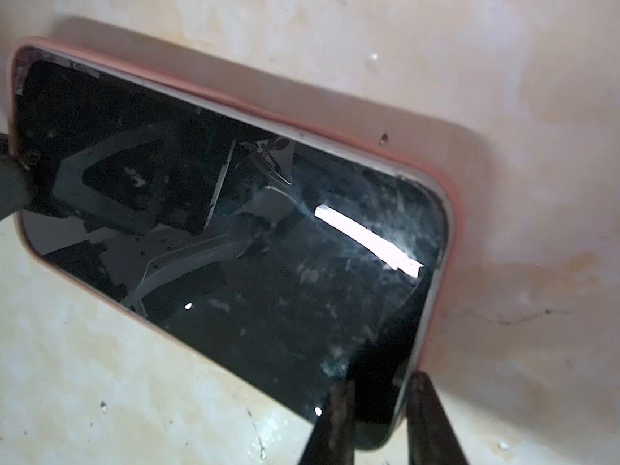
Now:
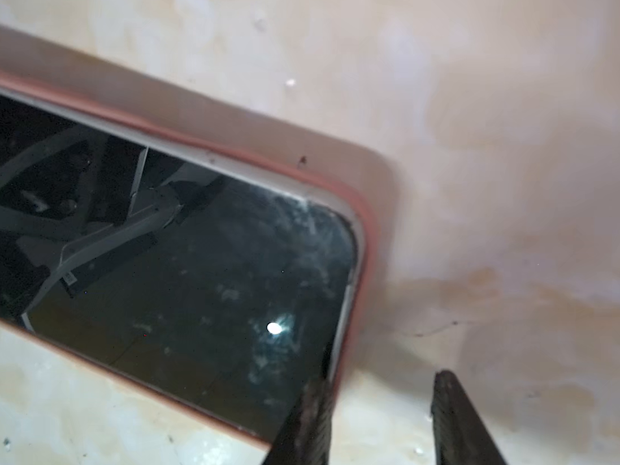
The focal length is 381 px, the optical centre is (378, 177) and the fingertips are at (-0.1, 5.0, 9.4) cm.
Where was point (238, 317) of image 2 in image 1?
[316, 300]
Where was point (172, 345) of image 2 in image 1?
[248, 327]
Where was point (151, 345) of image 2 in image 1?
[227, 325]
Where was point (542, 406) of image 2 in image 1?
out of view
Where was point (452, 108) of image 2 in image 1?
[550, 78]
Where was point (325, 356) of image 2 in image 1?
[403, 344]
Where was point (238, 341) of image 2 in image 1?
[314, 326]
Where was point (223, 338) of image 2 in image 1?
[299, 322]
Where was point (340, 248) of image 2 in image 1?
[430, 226]
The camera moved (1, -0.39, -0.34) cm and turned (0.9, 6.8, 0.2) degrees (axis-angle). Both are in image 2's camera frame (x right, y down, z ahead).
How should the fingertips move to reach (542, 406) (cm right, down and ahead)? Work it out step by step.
In image 1: out of view, so can't triangulate
Depth ≈ 9.9 cm
Right of the camera ≈ 4.3 cm
Down from the camera ≈ 5.6 cm
Offset = (right, down, depth) - fingertips = (4.3, 5.6, 9.9) - (-0.1, 5.0, 9.4) = (4.4, 0.6, 0.5) cm
Would the fingertips close on that exact spot? maybe
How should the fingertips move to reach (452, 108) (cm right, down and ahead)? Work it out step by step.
In image 1: (550, 78)
Lens distortion: small
Corrected for the turn = (550, 78) rotated by (-0.9, -6.8, -0.2) degrees = (497, 88)
Disparity in x = 497 - 452 = 45 px
Pixels from centre = 497 - 378 = 119 px
Depth = (focal length * move right - pixels from centre * move ahead) / disparity = (381 * 1 - 119 * (-0.34)) / 45 = (381 - (-40.46)) / 45 = 421.46 / 45 = 9.4 cm
Right of the camera = (x - centre x) * depth / focal length = (452 - 378) * 9.4 / 381 = 1.8 cm
Down from the camera = (y - centre y) * depth / focal length = (108 - 177) * 9.4 / 381 = -1.7 cm
Offset = (right, down, depth) - fingertips = (1.8, -1.7, 9.4) - (-0.1, 5.0, 9.4) = (1.9, -6.7, 0.0) cm
Would the fingertips close on that exact spot? no
